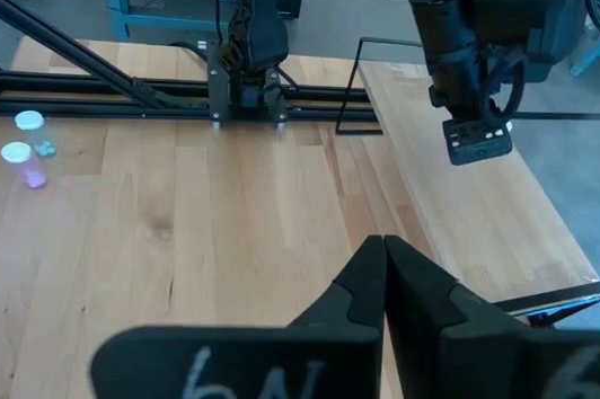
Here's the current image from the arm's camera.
The scene depth at the small bottle at (18, 154) is 41.9 cm.
The overall length of the small bottle at (18, 154) works out to 6.6 cm.
